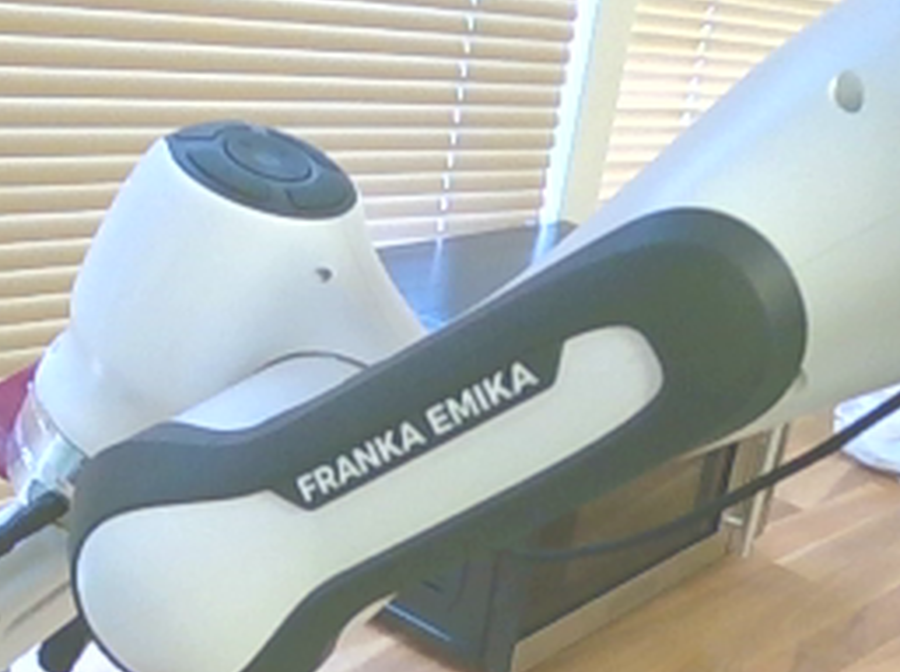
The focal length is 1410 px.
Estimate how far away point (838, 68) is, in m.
0.360
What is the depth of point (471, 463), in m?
0.388
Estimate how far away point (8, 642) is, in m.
0.583
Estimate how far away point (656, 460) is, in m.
0.375
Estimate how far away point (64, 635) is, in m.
0.721
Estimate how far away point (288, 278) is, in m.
0.489
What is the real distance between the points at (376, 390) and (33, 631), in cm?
27.8
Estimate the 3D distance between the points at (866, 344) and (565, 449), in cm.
8.3
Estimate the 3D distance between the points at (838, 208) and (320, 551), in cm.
17.3
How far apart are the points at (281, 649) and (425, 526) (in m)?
0.066
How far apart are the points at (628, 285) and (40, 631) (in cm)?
35.8
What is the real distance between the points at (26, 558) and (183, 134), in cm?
17.9
